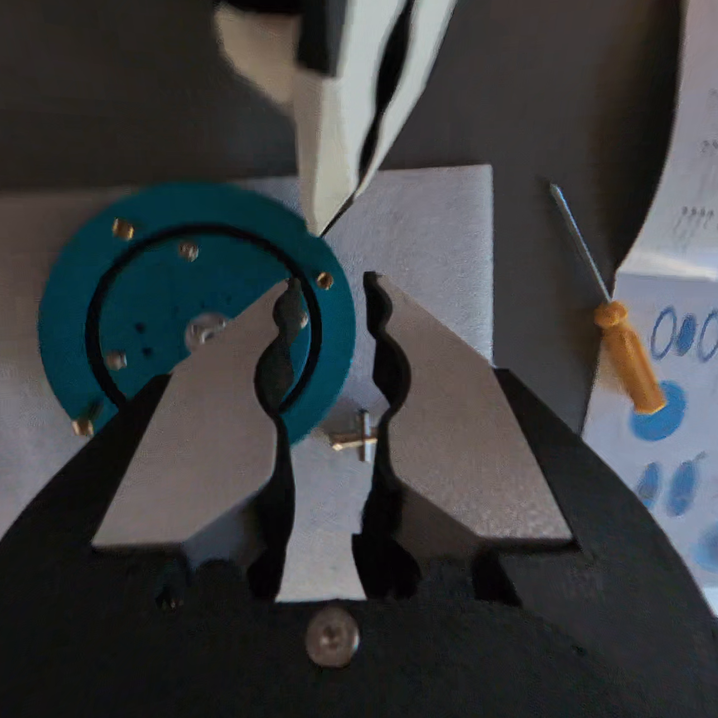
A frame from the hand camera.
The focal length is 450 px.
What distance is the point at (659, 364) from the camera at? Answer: 280mm
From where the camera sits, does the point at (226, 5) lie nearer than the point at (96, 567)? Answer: no
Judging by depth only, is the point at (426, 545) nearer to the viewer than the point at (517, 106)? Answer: yes
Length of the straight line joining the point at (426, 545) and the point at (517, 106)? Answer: 219mm
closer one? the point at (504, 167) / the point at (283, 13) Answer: the point at (283, 13)
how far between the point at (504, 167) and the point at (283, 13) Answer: 137mm
